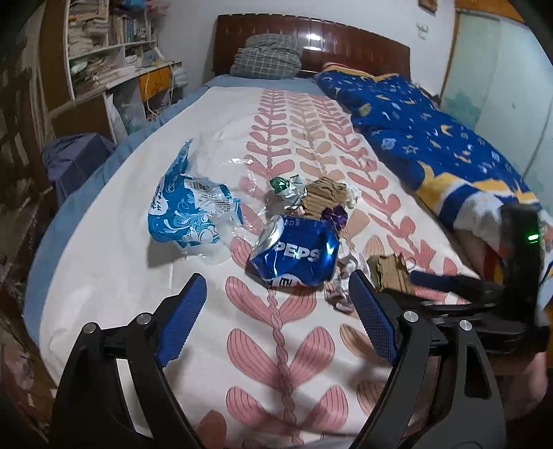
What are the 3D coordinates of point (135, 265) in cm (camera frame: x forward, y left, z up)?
(24.1, 19.2, -5.8)

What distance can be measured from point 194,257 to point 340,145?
0.486 m

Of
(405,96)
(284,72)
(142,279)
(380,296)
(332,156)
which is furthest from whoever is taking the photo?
(284,72)

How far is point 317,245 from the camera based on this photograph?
0.244 m

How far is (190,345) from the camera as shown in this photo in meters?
0.176

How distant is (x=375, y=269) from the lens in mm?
257

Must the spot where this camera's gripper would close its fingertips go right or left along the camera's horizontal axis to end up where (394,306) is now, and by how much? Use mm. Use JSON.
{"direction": "right", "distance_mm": 52}

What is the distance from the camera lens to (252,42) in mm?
1198

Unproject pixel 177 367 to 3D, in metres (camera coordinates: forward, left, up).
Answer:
(0.154, 0.095, -0.140)

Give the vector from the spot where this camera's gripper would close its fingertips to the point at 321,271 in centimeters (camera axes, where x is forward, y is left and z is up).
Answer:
(9.2, -5.0, -1.8)

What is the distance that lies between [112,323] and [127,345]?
0.200 m

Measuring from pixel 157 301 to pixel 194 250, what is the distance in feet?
0.259

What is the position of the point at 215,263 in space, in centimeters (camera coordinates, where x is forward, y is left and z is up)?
(25.3, 7.5, -5.1)

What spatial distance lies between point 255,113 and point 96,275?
0.648m

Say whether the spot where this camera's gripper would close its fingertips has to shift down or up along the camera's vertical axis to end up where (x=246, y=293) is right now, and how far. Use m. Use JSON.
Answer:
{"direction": "down", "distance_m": 0.042}

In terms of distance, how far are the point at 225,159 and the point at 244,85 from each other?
0.884 m

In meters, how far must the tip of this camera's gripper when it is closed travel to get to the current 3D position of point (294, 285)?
0.107

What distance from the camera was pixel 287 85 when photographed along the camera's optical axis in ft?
3.611

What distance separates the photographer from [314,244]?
24.6cm

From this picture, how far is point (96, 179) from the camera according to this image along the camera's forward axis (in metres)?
0.371

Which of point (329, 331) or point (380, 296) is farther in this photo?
point (329, 331)

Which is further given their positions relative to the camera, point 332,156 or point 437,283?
point 332,156

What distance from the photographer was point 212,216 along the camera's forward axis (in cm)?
25.7

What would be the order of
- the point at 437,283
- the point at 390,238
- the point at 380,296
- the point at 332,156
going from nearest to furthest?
1. the point at 380,296
2. the point at 437,283
3. the point at 390,238
4. the point at 332,156

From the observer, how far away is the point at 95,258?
229mm

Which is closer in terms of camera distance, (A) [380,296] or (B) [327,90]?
(A) [380,296]

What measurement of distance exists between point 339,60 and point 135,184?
6.081ft
